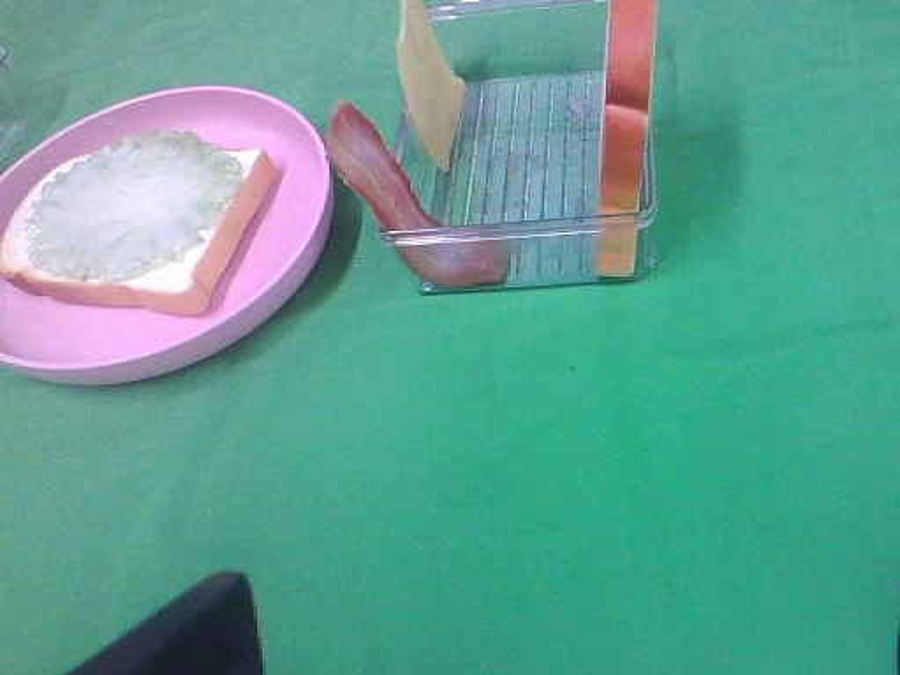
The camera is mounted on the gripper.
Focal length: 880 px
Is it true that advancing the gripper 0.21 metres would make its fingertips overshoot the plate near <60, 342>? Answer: No
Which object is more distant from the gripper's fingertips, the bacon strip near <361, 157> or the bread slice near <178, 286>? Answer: The bread slice
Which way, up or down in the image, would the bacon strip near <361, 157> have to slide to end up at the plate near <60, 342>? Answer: Down
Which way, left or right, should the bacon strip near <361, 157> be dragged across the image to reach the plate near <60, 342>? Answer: Left
